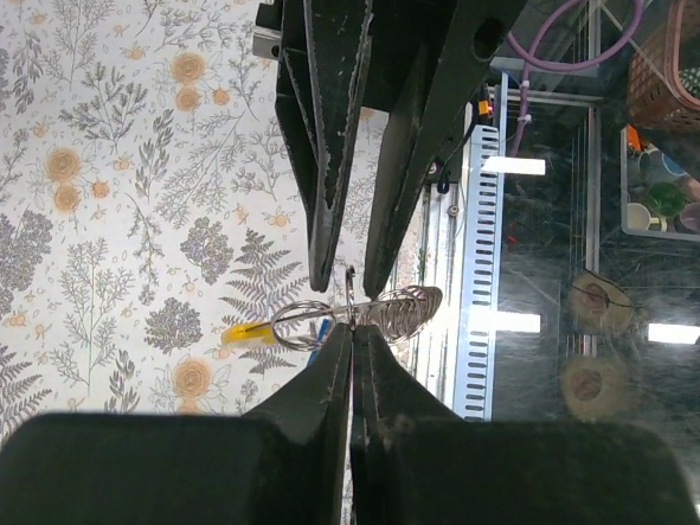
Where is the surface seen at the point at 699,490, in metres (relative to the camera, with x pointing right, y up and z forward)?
(0.356, -0.231, 0.448)

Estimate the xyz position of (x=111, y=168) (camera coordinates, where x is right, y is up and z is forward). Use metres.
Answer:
(-0.272, 0.107, 0.532)

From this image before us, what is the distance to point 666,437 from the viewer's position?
459mm

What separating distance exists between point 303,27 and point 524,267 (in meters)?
0.414

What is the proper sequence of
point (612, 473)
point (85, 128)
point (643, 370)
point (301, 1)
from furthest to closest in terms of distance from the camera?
1. point (85, 128)
2. point (643, 370)
3. point (301, 1)
4. point (612, 473)

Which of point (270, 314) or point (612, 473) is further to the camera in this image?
point (270, 314)

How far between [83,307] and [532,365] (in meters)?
0.486

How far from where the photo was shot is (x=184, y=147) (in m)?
0.534

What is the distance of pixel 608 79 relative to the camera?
1.762 ft

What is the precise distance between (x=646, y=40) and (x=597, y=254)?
276mm

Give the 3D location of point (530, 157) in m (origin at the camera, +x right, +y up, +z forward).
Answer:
(0.205, 0.120, 0.521)

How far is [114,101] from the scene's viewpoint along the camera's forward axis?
21.56 inches

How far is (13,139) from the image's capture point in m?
0.542

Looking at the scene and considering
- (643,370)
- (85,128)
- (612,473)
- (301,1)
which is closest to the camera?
(612,473)

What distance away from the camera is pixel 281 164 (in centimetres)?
52.7

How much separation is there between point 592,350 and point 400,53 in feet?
1.460

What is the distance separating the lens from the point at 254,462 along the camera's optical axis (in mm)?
31

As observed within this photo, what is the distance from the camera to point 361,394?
86 millimetres

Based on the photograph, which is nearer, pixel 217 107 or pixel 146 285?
pixel 146 285

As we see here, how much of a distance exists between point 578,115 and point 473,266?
0.221 metres

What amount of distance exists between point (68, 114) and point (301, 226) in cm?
30.9

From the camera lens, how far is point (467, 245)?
50.3 centimetres

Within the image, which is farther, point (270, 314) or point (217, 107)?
point (217, 107)
